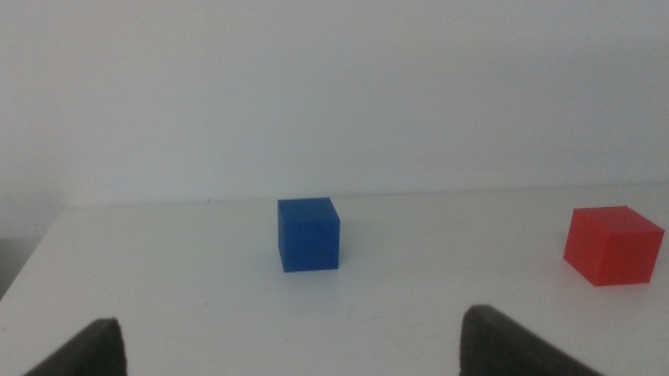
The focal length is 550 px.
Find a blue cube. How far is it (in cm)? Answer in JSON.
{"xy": [308, 234], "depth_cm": 48.8}
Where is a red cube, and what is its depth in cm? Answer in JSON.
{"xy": [613, 246], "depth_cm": 45.3}
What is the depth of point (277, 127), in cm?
62.6
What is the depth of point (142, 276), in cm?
50.9
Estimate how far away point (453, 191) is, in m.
0.670
